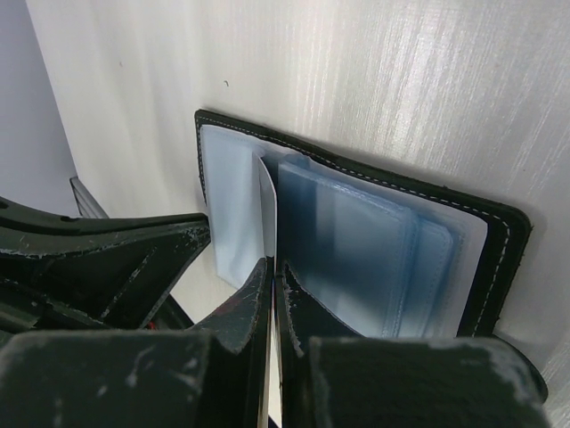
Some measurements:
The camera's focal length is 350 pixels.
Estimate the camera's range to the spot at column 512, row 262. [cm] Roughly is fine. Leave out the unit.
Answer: 9
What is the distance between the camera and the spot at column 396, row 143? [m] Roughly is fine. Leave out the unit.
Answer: 0.10
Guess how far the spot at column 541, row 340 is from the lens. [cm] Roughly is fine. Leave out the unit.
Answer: 9
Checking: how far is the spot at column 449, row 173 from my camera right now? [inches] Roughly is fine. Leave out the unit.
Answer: 4
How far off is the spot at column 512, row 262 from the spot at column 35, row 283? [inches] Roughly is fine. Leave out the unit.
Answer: 8
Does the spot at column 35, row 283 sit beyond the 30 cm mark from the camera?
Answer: no
